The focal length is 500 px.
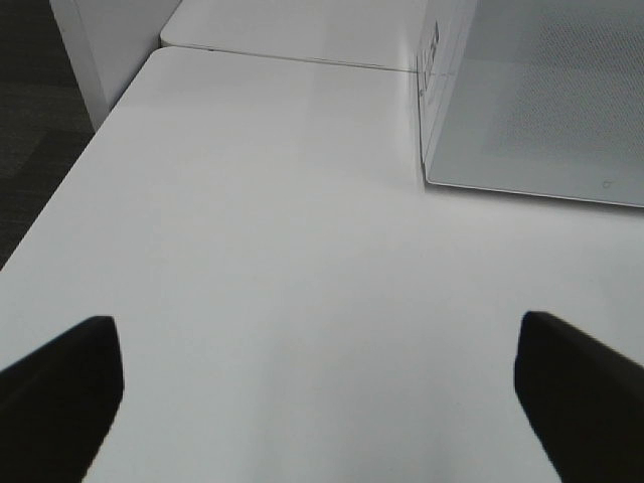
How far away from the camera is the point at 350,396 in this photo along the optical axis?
0.31 m

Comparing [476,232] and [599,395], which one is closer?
[599,395]

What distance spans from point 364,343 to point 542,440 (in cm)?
22.7

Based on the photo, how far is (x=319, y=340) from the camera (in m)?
0.34

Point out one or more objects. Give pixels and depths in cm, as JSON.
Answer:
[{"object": "microwave", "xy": [543, 92], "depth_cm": 36.6}]

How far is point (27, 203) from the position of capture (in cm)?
147.5

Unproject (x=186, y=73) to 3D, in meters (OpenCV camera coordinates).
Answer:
(-0.146, -0.159, 0.545)

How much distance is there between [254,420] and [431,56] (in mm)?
365

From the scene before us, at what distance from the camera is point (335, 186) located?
1.439 ft

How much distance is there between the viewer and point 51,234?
15.06 inches

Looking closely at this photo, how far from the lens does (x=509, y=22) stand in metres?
0.34

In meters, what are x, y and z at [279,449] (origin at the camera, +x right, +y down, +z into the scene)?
(-0.023, 0.131, 0.286)

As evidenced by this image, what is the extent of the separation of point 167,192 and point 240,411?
0.658ft

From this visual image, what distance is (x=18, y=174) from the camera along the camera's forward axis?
1557 mm

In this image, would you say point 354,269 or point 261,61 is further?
point 261,61

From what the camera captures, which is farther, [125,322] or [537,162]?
[537,162]

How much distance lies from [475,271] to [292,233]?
0.478ft

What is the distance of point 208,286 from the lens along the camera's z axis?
0.36m
